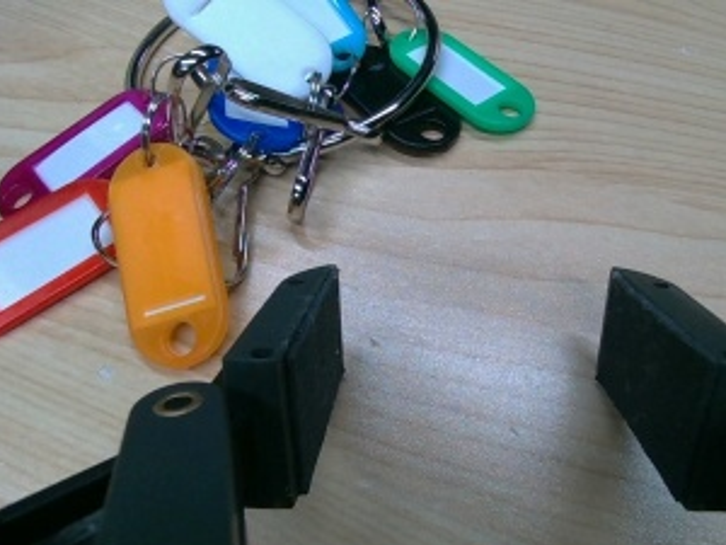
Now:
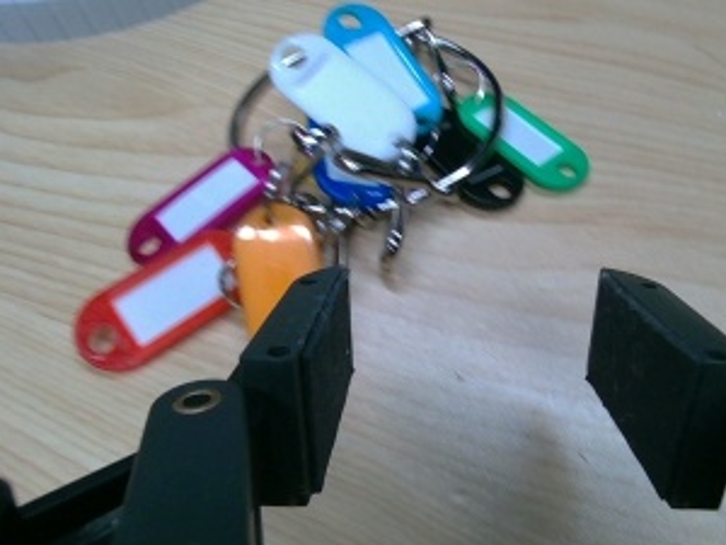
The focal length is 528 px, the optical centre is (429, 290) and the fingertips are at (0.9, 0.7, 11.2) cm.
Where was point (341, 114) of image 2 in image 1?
[245, 45]
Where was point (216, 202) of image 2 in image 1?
[101, 148]
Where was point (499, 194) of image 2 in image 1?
[430, 138]
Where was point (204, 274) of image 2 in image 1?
[79, 230]
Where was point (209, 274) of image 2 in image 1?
[84, 230]
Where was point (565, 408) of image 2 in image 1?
[496, 375]
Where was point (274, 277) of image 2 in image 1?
[157, 232]
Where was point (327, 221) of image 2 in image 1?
[229, 169]
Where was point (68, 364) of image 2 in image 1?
out of view
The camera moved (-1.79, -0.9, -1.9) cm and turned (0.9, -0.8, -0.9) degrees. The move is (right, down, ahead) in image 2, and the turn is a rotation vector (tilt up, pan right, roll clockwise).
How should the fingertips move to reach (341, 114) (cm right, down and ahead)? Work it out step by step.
Same point in image 1: (245, 45)
Lens distortion: small
Without the rotation = (245, 45) rotated by (-0.9, 0.8, 0.9) degrees = (258, 53)
Parallax in x = 258 - 341 = -83 px
Pixels from centre = 258 - 429 = -171 px
Depth = (focal length × move right - pixels from centre × move ahead) / parallax = (528 × (-1.79) - (-171) × (-1.9)) / (-83) = (-945.12 - 324.9) / (-83) = -1270.02 / (-83) = 15.3 cm
Right of the camera = (x - centre x) × depth / focal length = (341 - 429) × 15.3 / 528 = -2.6 cm
Down from the camera = (y - centre y) × depth / focal length = (114 - 290) × 15.3 / 528 = -5.1 cm
From the fingertips = (right, down, depth) - fingertips = (-2.6, -5.1, 15.3) - (0.9, 0.7, 11.2) = (-3.5, -5.8, 4.1) cm
If I closed now, would that point be between the fingertips? no
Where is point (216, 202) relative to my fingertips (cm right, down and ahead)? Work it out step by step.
Same point in image 1: (101, 148)
Lens distortion: small
Without the rotation = (101, 148) rotated by (-0.9, 0.8, 0.9) degrees = (115, 153)
Parallax in x = 115 - 216 = -101 px
Pixels from centre = 115 - 429 = -314 px
Depth = (focal length × move right - pixels from centre × move ahead) / parallax = (528 × (-1.79) - (-314) × (-1.9)) / (-101) = (-945.12 - 596.6) / (-101) = -1541.72 / (-101) = 15.3 cm
Right of the camera = (x - centre x) × depth / focal length = (216 - 429) × 15.3 / 528 = -6.2 cm
Down from the camera = (y - centre y) × depth / focal length = (202 - 290) × 15.3 / 528 = -2.6 cm
From the fingertips = (right, down, depth) - fingertips = (-6.2, -2.6, 15.3) - (0.9, 0.7, 11.2) = (-7.1, -3.3, 4.1) cm
If I closed now, would that point be between the fingertips? no
